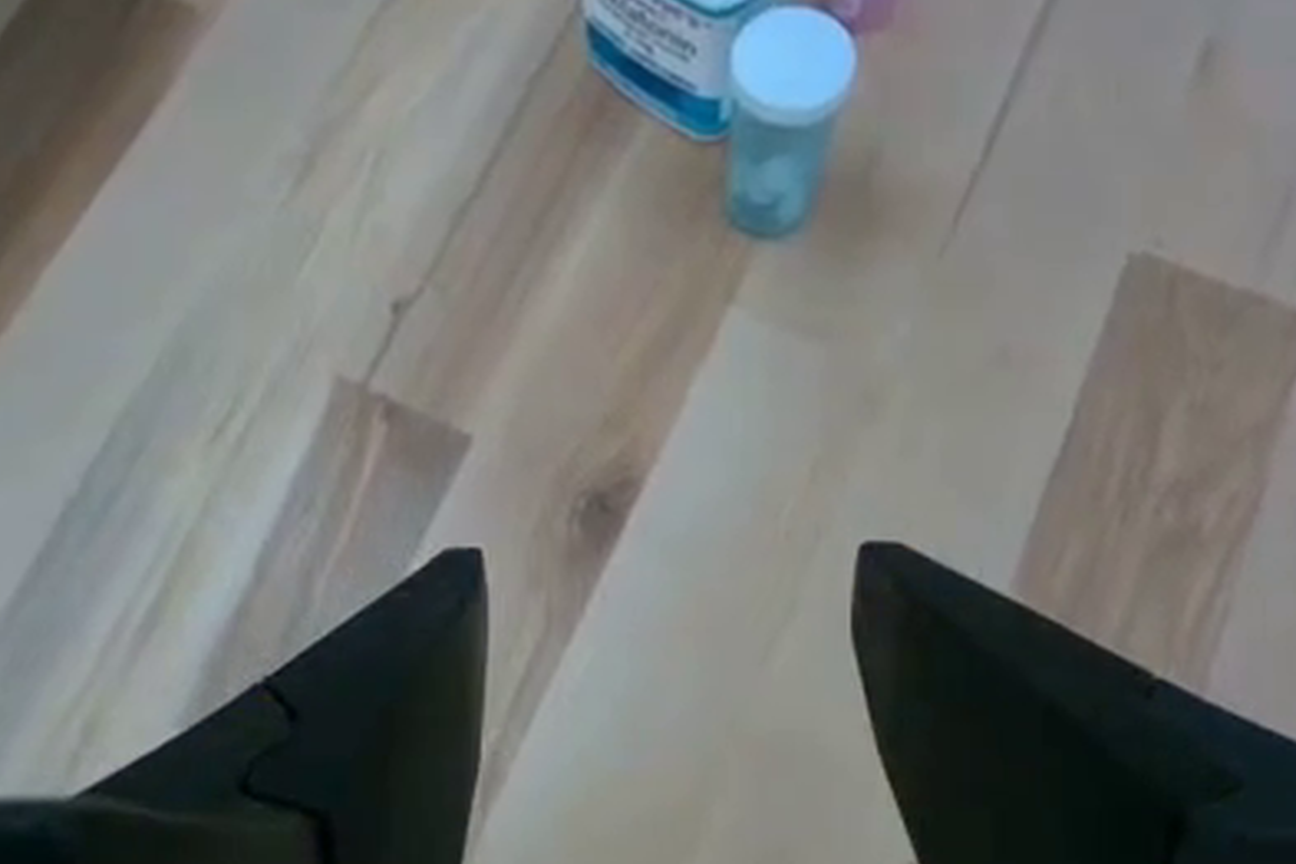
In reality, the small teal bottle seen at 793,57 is 0.9 inches wide.
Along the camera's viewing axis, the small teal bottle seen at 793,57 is 8.9 inches out.
